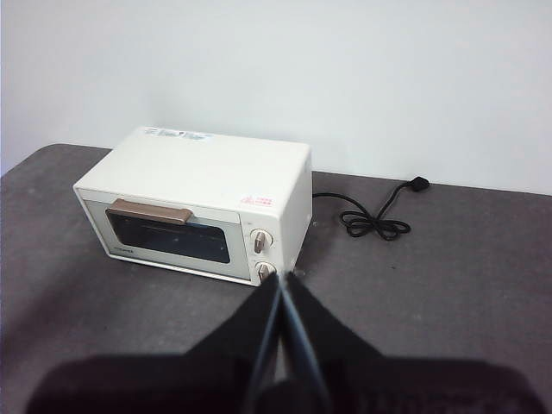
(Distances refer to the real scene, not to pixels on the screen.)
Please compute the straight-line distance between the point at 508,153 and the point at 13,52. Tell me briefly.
Best guess: 118.8 centimetres.
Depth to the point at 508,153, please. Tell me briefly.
83.7 centimetres from the camera.
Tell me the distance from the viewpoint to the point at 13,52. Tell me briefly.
It's roughly 96.2 centimetres from the lens.
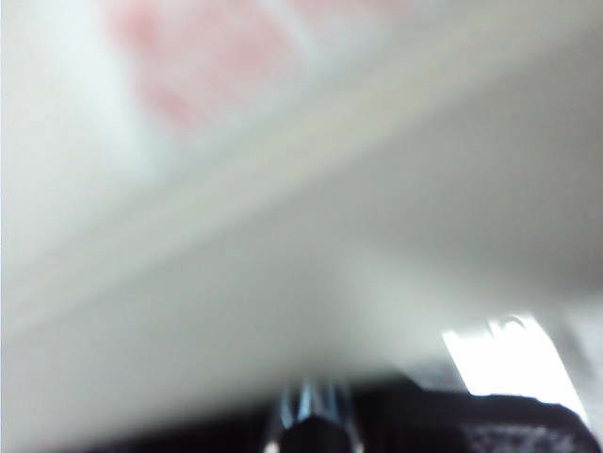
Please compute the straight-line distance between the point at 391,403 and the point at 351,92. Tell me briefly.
Best guess: 16.0 centimetres.
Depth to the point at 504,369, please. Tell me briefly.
22.1 centimetres from the camera.
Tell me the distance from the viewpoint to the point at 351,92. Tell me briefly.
It's roughly 20.7 centimetres from the lens.
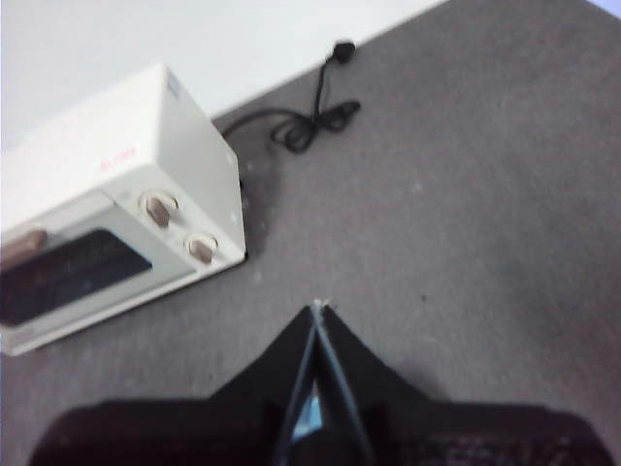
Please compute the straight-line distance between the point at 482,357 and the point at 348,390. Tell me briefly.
Best guess: 33.1 centimetres.
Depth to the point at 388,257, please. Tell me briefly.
47.9 centimetres from the camera.
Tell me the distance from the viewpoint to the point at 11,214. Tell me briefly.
It's roughly 44.4 centimetres from the lens.
